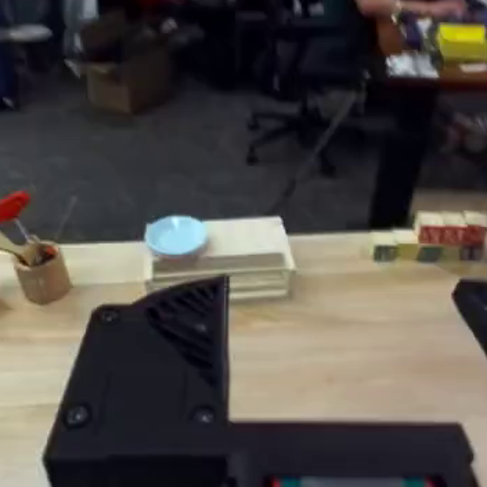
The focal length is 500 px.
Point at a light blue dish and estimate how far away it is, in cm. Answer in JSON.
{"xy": [175, 237], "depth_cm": 64.4}
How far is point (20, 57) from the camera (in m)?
3.862
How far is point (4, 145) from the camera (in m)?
2.880
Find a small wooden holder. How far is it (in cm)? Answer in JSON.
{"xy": [46, 285], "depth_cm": 63.0}
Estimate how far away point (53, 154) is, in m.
2.799
